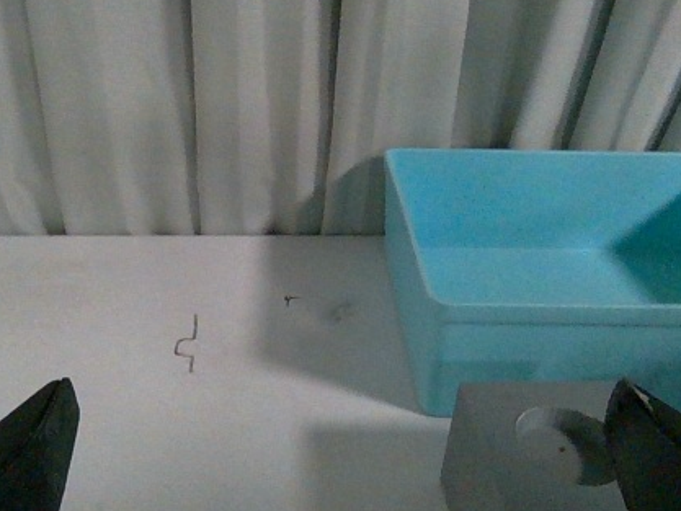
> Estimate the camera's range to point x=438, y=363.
16.7 inches.
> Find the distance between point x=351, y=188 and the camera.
24.6 inches.
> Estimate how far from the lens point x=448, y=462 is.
15.5 inches.
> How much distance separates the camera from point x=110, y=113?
21.7 inches.
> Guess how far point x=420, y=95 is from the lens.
22.5 inches.
